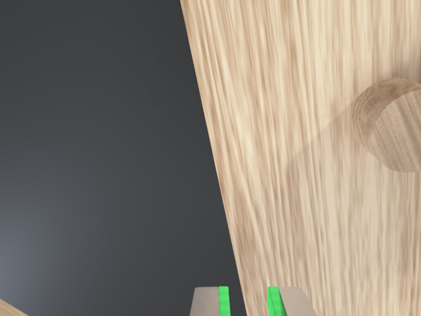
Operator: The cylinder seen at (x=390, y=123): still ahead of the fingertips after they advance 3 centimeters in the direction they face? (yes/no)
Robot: yes
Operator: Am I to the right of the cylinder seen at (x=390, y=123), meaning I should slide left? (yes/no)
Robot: no
